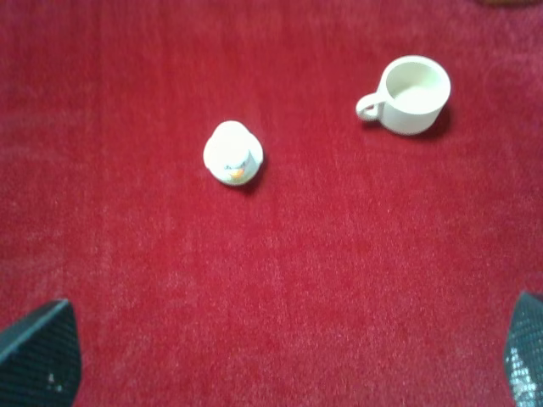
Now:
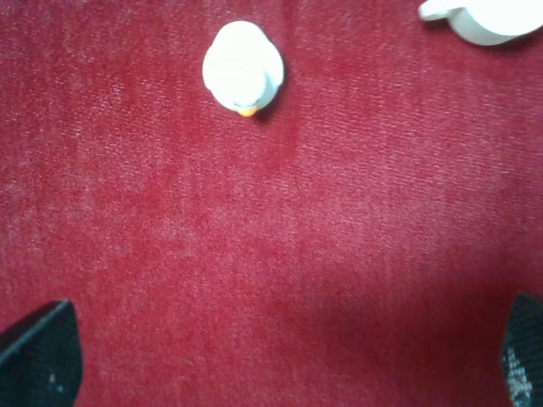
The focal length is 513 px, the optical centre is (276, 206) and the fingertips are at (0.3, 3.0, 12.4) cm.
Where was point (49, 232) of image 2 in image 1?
[70, 289]
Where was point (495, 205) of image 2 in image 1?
[446, 248]
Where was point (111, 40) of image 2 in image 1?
[137, 147]
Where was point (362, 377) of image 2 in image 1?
out of view
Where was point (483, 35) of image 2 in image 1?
[403, 120]
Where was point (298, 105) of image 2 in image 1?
[276, 182]
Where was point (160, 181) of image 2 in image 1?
[167, 242]
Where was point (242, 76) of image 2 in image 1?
[232, 146]
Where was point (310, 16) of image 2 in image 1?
[281, 124]
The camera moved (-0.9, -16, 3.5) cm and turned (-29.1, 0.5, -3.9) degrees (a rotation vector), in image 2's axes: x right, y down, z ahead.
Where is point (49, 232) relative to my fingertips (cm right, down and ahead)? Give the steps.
Same point in image 1: (70, 289)
Lens distortion: small
With the camera's turn undone = (70, 289) rotated by (29.1, -0.5, 3.9) degrees = (57, 4)
Shift in y = 4 - 232 = -228 px
Pixels from centre = 4 - 206 = -202 px
Depth = (focal length * move down - pixels from centre * move ahead) / shift = (513 * (-16) - (-202) * 3.5) / (-228) = (-8208 - (-707)) / (-228) = -7501 / (-228) = 32.9 cm
Right of the camera ~ -14.3 cm
Down from the camera ~ 1.7 cm
Offset = (right, down, depth) - fingertips = (-14.3, 1.7, 32.9) - (0.3, 3.0, 12.4) = (-14.6, -1.3, 20.5) cm
Would the fingertips close on that exact spot? no
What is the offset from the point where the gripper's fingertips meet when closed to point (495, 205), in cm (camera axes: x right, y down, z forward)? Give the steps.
Same point in image 1: (446, 248)
Lens distortion: small
With the camera's turn undone = (446, 248) rotated by (29.1, -0.5, 3.9) degrees = (462, -13)
Shift in y = -13 - 205 = -218 px
Pixels from centre = -13 - 206 = -219 px
Depth = (focal length * move down - pixels from centre * move ahead) / shift = (513 * (-16) - (-219) * 3.5) / (-218) = (-8208 - (-766.5)) / (-218) = -7441.5 / (-218) = 34.1 cm
Right of the camera ~ 14.4 cm
Down from the camera ~ -0.1 cm
Offset = (right, down, depth) - fingertips = (14.4, -0.1, 34.1) - (0.3, 3.0, 12.4) = (14.1, -3.1, 21.7) cm
Would the fingertips close on that exact spot? no
